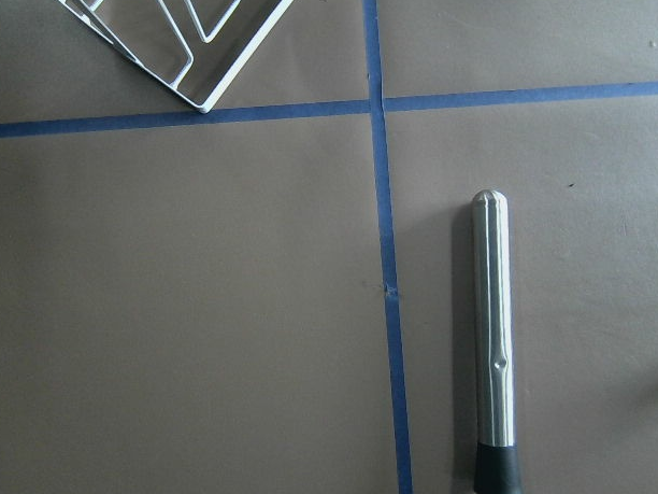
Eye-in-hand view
From where this photo was taken, how far away is the spot at <490, 351>? In inches, please.
Answer: Approx. 13.4 inches.
What depth would a depth sensor at the camera report for the spot at <112, 442>? In inches, please.
Answer: Approx. 13.8 inches.
Tell me the distance between the spot at <39, 239> and the spot at <349, 449>. In inches, please.
Answer: Approx. 10.4 inches.
Checking: how far is the spot at <266, 242> from my camera right now? In inches, please.
Answer: Approx. 14.0 inches.
What's the length of the vector from the spot at <112, 442> to the spot at <266, 242>? In inches, please.
Answer: Approx. 7.0 inches.
Estimate the camera's range to the spot at <39, 239>. In inches, please.
Answer: Approx. 13.8 inches.
distance camera the spot at <349, 449>
In inches, please.
Answer: Approx. 14.0 inches.
Tell me how far it is between the spot at <403, 389> and the spot at <490, 351>. In inches, please.
Answer: Approx. 2.6 inches.
